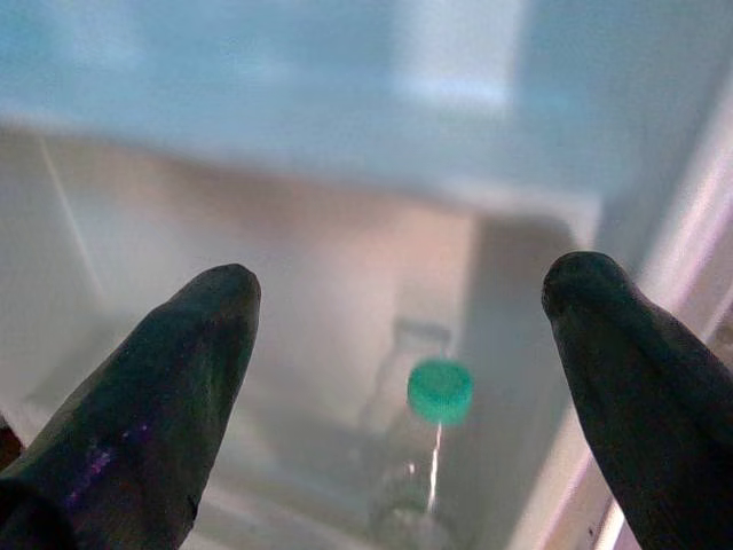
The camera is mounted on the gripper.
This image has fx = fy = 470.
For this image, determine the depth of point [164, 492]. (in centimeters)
Estimated at 6.2 cm.
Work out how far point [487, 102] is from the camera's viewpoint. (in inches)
Somewhere near 6.3 in.
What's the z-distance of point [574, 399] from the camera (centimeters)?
Its depth is about 8.9 cm.
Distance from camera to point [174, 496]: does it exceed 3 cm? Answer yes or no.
Yes.
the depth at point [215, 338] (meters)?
It's roughly 0.076 m from the lens.
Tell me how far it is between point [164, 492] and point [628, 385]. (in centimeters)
Straight line: 6.9 cm.
